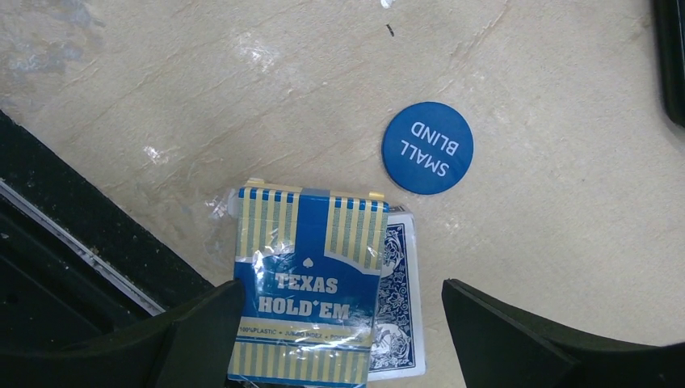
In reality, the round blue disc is 1.9 inches wide.
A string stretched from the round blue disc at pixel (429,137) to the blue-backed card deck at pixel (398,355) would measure 4.6 inches.
